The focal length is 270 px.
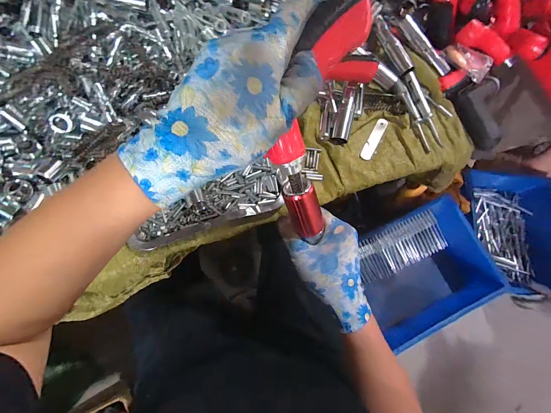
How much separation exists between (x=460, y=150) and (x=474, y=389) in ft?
3.494

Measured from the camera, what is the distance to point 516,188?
1042 mm

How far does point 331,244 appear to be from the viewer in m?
0.299

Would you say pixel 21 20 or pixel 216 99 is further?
pixel 21 20

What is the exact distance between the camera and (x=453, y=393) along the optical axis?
1.057 m

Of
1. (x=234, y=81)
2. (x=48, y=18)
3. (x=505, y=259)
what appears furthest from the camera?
(x=505, y=259)

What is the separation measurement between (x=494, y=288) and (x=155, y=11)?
103.7 centimetres

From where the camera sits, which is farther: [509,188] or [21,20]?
[509,188]

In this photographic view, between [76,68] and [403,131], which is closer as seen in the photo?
[76,68]

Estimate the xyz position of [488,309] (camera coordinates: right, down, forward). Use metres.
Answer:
(0.779, 0.378, 0.995)

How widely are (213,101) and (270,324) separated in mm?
462

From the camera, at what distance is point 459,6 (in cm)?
46.4

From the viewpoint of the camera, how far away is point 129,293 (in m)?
0.499

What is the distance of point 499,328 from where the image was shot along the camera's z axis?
3.223 feet

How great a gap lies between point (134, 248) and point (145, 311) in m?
0.227

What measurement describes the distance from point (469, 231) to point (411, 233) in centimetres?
15.1

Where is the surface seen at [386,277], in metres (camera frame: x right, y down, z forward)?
(0.354, 0.226, 0.866)

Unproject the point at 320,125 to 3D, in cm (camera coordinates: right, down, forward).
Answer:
(7.8, -13.9, 47.0)

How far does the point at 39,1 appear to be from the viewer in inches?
17.34

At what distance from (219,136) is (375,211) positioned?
764 mm

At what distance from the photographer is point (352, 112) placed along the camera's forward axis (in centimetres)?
45.6

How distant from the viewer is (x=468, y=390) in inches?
40.89

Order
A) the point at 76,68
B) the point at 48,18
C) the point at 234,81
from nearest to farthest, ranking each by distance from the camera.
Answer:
1. the point at 234,81
2. the point at 76,68
3. the point at 48,18
